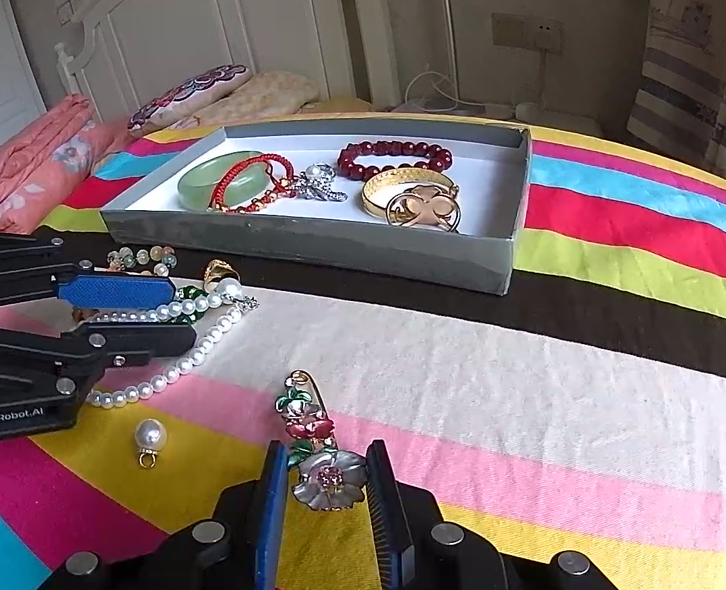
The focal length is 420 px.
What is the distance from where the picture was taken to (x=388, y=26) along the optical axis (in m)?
0.926

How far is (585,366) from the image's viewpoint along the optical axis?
0.156 meters

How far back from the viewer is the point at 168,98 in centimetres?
92.2

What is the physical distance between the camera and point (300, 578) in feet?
0.345

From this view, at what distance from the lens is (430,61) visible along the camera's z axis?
0.973m

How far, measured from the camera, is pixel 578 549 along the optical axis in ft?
0.331

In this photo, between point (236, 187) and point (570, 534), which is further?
point (236, 187)

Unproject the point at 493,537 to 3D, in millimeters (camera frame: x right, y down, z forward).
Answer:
(43, 74, 109)

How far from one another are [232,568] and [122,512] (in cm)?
9.7

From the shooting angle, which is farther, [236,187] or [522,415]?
[236,187]

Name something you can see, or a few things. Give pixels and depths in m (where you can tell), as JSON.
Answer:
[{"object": "headboard", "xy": [213, 9], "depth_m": 1.024}, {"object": "flower brooch pin", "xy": [318, 447], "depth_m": 0.120}, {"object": "grey tray", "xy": [321, 245], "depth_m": 0.213}, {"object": "loose pearl pendant", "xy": [149, 437], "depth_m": 0.139}, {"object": "white pearl necklace", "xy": [186, 363]}]

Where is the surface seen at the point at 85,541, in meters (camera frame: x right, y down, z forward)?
(-0.108, 0.093, 0.113)

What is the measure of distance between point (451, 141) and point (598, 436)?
254 millimetres

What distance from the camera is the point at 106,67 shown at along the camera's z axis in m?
1.305

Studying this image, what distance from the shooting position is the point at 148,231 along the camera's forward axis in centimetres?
26.1

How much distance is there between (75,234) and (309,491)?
1.218ft

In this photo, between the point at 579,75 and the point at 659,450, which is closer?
the point at 659,450

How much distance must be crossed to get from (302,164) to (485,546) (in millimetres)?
327
